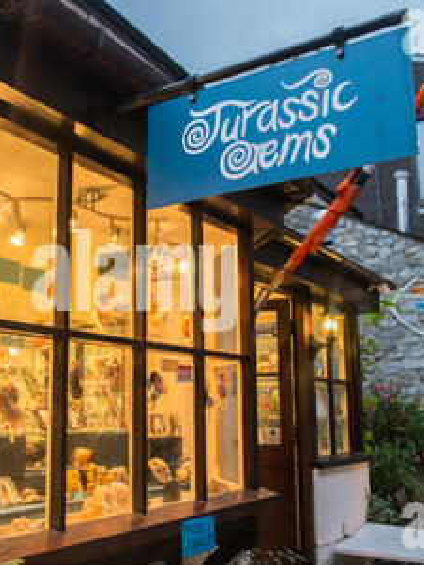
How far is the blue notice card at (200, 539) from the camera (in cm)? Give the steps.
Edges: (197, 517), (197, 555)
Real size ≈ 19.3 cm
Apparent size = 555 - 517 = 38 px
Focal length ≈ 610 px
Depth = focal length * real size / apparent size = 610 * 19.3 / 38 = 309.8 cm
